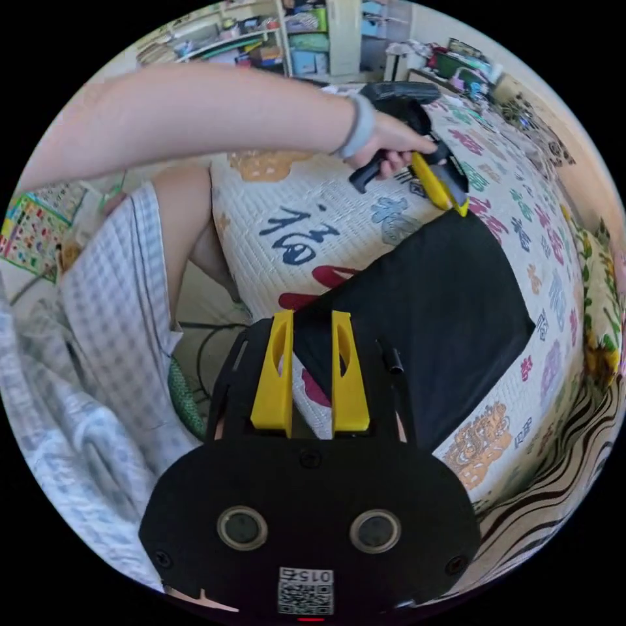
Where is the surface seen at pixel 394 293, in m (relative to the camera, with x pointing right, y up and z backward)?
(0.079, 0.023, -0.166)

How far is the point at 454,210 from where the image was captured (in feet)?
0.594

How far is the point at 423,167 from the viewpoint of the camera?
0.179m

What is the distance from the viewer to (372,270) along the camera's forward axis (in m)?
0.168

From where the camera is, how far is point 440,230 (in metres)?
0.175

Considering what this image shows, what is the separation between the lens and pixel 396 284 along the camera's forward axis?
0.548ft

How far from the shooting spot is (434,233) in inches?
6.92

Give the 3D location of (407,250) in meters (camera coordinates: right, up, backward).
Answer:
(0.100, 0.071, -0.172)

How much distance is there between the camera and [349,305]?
0.162 meters

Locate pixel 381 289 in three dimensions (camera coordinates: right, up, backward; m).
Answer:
(0.065, 0.027, -0.166)

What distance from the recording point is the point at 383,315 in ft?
0.537

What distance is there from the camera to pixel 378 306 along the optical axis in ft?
0.538
